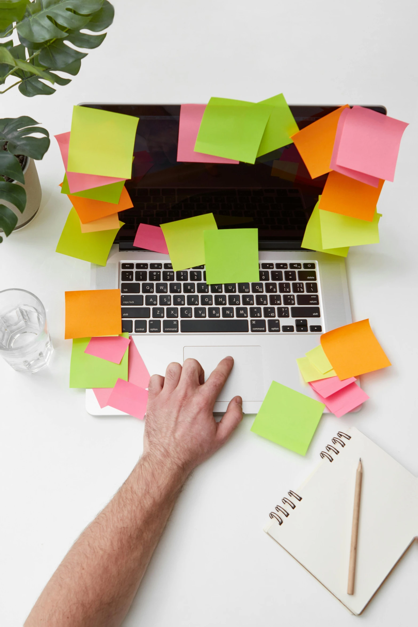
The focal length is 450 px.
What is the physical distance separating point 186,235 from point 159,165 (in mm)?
136

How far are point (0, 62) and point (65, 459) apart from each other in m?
0.53

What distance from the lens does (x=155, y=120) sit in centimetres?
64

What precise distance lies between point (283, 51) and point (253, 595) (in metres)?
1.01

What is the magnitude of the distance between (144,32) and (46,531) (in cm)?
97

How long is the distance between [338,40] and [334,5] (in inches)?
3.9

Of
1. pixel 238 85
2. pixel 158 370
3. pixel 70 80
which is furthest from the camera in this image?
pixel 238 85

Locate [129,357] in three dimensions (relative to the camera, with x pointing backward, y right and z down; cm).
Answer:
(-74, -13, 7)

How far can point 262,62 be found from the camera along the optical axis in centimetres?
95

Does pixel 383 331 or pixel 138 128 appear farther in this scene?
pixel 383 331

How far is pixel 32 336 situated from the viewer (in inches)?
29.8

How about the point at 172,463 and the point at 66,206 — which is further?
the point at 66,206

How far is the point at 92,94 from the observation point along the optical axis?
91 cm

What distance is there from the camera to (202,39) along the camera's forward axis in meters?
0.96

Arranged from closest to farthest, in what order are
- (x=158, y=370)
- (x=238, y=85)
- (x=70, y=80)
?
(x=70, y=80) → (x=158, y=370) → (x=238, y=85)

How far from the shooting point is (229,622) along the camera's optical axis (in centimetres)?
61

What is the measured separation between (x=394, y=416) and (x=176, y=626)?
1.45 ft

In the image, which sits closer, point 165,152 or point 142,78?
point 165,152

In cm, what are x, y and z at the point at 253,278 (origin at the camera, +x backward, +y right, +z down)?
(-78, 8, -6)

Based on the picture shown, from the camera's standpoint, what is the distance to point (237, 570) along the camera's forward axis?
630 mm

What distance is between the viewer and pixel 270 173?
702mm

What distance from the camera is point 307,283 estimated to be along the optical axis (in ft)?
2.59

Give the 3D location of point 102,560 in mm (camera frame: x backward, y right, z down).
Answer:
(-604, -143, 331)
